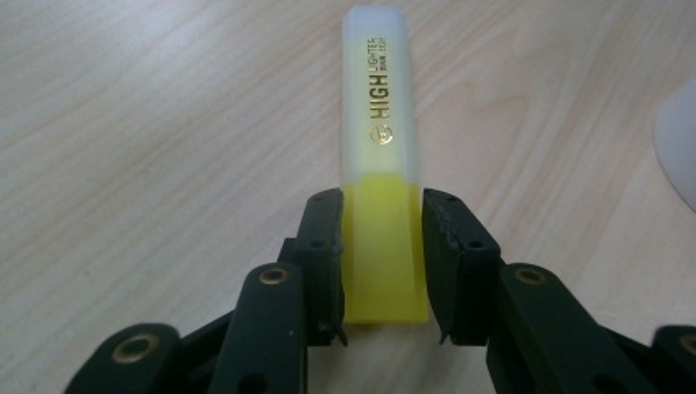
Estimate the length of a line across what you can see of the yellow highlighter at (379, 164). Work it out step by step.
Real span: about 2.0 cm
Endpoints: (343, 167), (415, 162)
Span in pixels = sqrt((415 - 343)^2 + (167 - 162)^2) = 72 px
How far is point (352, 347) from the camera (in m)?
0.10
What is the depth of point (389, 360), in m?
0.10
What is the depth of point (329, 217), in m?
0.08
